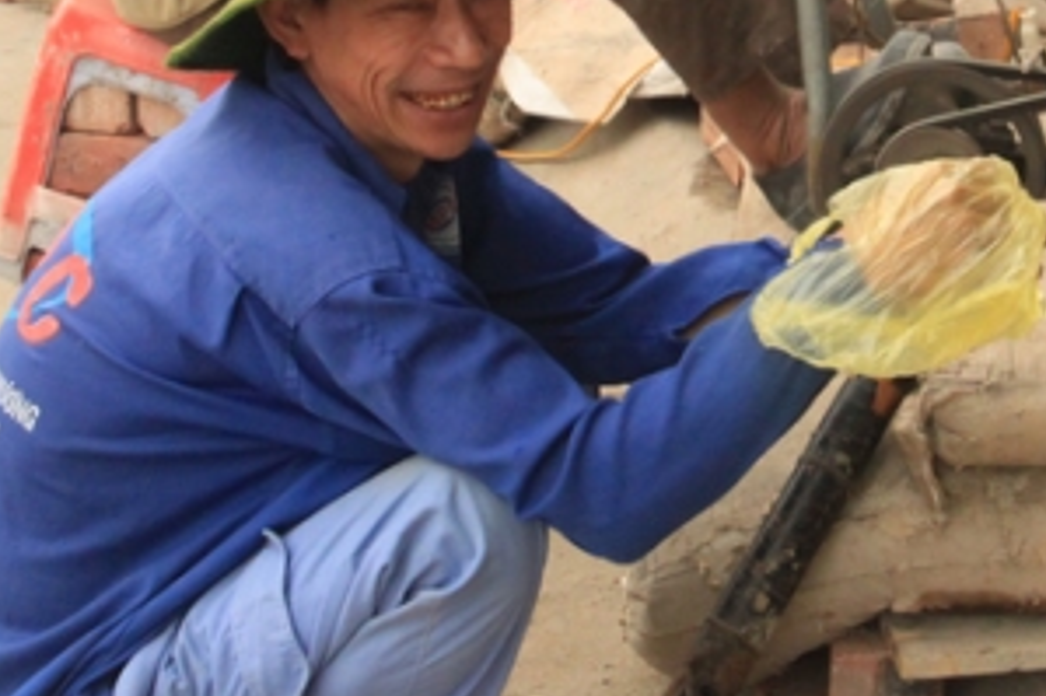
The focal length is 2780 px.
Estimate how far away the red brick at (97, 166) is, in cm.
413.3
